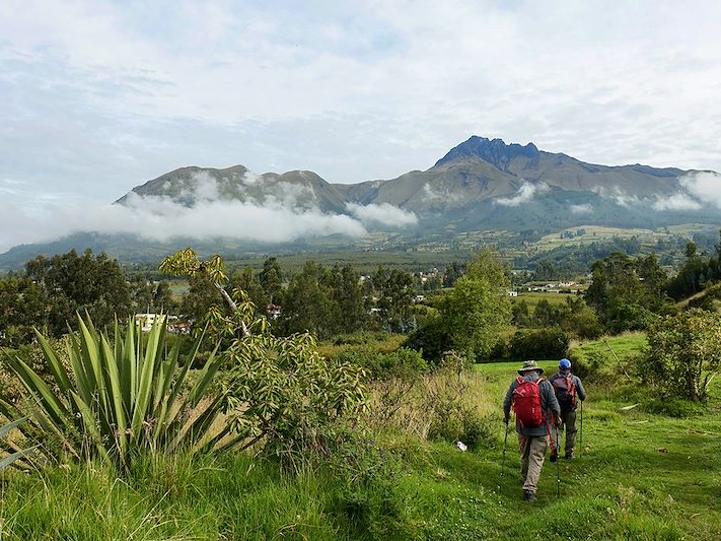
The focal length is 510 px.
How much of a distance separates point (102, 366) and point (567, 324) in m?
45.7

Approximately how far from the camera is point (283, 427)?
4.85 metres

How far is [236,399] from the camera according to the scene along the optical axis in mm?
4637

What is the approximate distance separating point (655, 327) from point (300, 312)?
144 ft

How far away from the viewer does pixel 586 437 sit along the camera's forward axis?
9.53 m

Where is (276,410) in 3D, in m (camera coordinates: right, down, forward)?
(-0.81, 1.35, 4.92)

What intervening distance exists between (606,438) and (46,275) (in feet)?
162

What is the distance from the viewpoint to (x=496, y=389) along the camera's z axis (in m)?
15.2

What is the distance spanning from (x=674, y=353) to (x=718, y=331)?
101cm

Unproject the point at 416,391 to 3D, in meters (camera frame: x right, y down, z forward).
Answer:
(1.17, 2.54, 10.76)

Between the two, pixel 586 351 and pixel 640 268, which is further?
pixel 640 268

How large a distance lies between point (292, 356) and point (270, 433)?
2.60ft

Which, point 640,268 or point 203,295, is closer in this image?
point 203,295

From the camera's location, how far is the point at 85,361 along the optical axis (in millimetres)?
4748

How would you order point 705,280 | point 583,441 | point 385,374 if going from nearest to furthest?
point 583,441, point 385,374, point 705,280

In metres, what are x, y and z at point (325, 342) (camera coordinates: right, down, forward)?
(-3.37, 6.84, 48.50)

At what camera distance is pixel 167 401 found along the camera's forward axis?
4985mm

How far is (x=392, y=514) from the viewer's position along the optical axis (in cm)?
447

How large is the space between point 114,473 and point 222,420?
12.6 feet

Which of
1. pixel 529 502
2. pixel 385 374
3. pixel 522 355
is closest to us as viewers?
pixel 529 502

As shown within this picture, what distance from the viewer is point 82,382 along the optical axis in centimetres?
482

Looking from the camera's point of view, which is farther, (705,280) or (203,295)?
(705,280)

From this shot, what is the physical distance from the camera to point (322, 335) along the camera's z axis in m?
57.7
